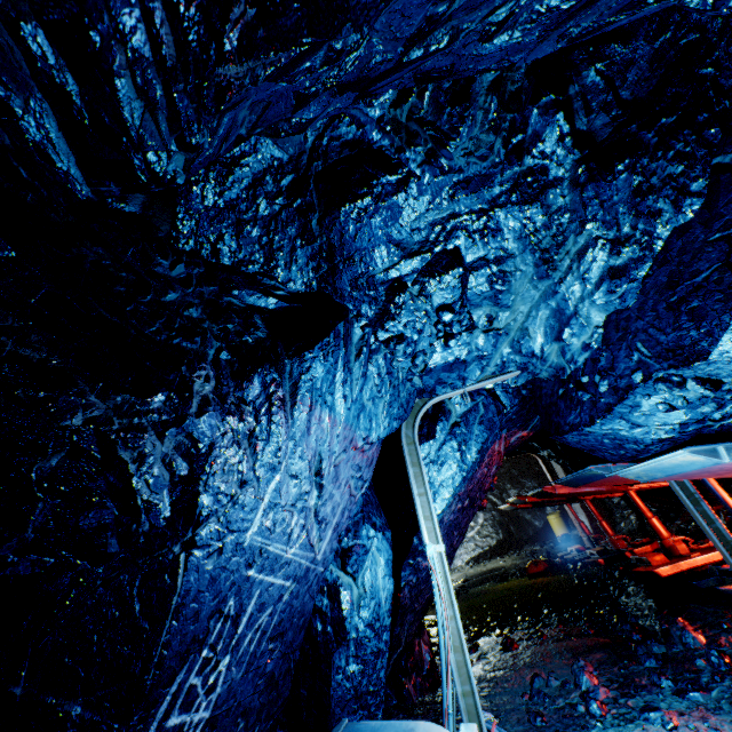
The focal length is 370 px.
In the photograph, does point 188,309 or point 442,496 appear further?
point 442,496

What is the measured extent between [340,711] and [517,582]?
11.3 metres

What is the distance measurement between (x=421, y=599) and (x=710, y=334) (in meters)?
4.69

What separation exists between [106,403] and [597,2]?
2541 mm

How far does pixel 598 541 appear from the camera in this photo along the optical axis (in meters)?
12.2

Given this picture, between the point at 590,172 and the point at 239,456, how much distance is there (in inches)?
136

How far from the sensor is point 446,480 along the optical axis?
15.3ft

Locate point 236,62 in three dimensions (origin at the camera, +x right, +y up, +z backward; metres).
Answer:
(-0.32, 0.74, -0.89)

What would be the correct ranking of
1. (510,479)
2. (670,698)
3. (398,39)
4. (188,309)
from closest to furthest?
(398,39) → (188,309) → (670,698) → (510,479)

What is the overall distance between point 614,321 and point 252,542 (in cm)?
380

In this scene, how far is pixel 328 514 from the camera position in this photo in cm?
358

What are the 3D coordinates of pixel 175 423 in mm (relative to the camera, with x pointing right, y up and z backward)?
(-1040, -315, -1998)

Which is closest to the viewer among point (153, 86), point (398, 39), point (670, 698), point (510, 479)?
point (153, 86)

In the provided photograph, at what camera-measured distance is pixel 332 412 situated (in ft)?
10.8

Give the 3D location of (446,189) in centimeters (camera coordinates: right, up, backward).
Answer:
(64, 140, -290)

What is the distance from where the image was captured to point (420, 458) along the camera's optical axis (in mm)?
4523

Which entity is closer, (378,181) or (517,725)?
(378,181)

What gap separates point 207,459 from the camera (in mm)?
2215

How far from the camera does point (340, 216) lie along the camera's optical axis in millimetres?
2721

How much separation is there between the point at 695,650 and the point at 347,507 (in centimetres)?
461

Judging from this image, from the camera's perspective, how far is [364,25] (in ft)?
3.04

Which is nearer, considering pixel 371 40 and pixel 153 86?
pixel 153 86

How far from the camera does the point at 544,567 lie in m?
12.2
